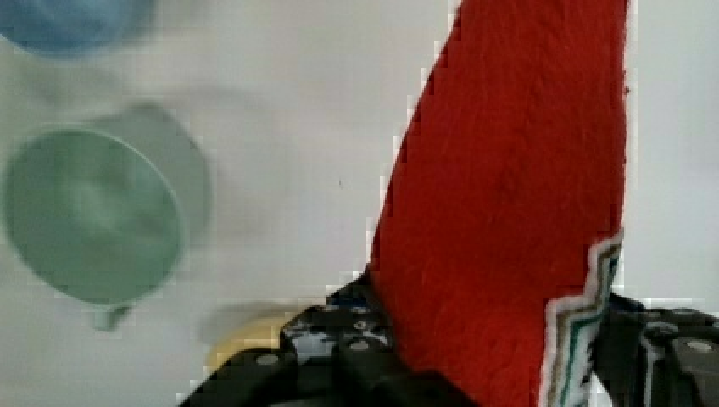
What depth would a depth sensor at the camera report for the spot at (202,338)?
37.1 cm

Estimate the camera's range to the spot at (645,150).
37.8 cm

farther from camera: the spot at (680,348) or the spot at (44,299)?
the spot at (44,299)

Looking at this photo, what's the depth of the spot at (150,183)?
37.4 cm

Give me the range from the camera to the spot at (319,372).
10.8 cm

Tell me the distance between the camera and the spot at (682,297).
36.3 cm

